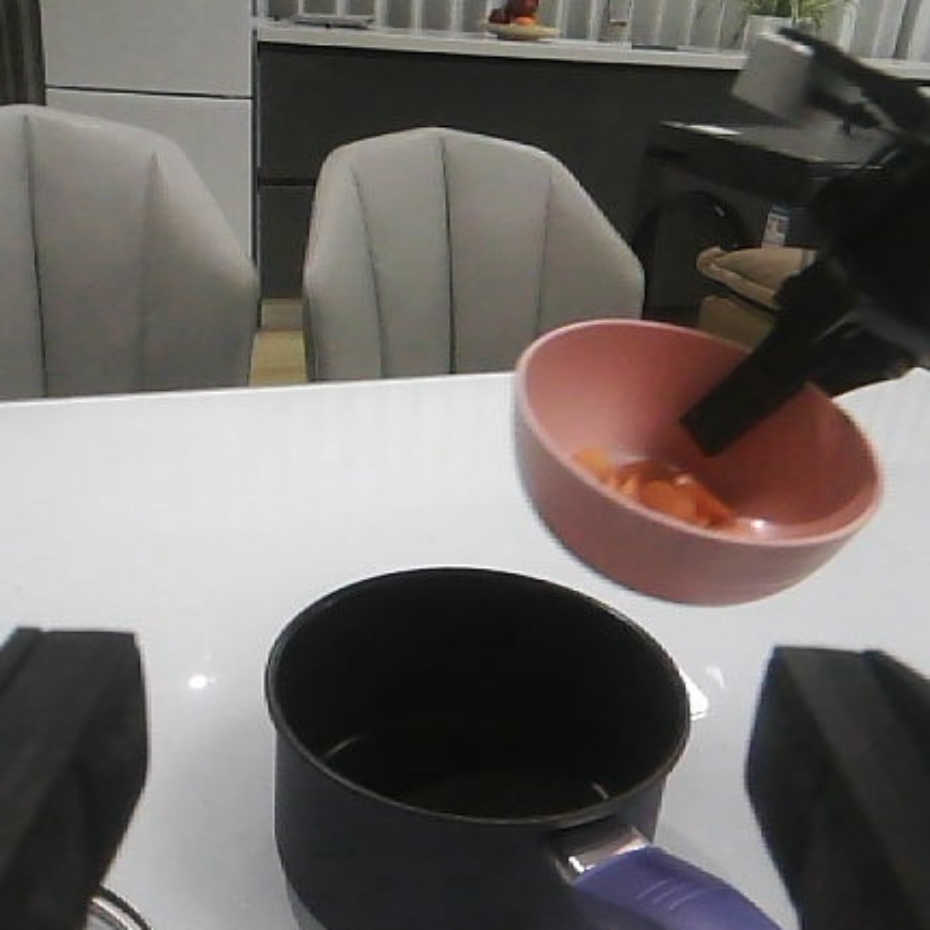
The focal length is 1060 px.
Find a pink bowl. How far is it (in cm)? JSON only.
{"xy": [610, 388], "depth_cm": 42.5}
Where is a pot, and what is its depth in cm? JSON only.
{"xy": [481, 723], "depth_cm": 52.0}
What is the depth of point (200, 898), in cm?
42.2
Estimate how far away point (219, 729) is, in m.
0.514
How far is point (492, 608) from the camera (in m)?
0.498
